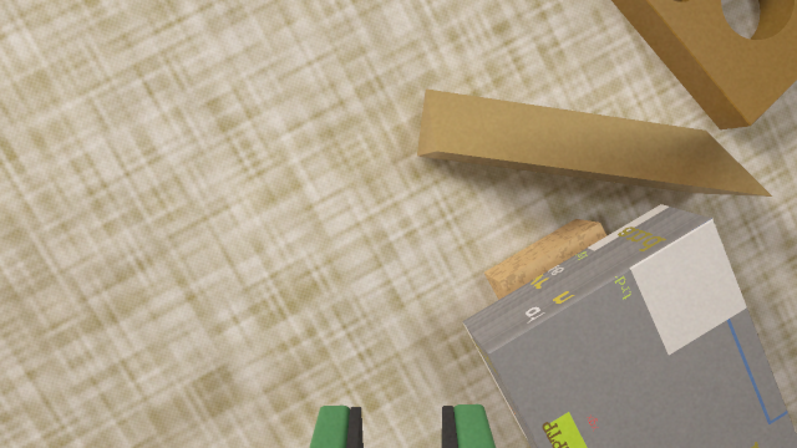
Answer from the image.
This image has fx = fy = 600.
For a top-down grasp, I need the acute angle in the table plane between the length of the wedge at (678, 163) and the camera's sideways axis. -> 7 deg.
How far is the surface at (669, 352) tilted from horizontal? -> 8 deg.
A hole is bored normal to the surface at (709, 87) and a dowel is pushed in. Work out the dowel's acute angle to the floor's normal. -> 89 deg.
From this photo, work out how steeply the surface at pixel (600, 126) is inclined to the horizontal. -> 59 deg.
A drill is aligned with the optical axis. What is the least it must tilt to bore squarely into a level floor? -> 8 deg.
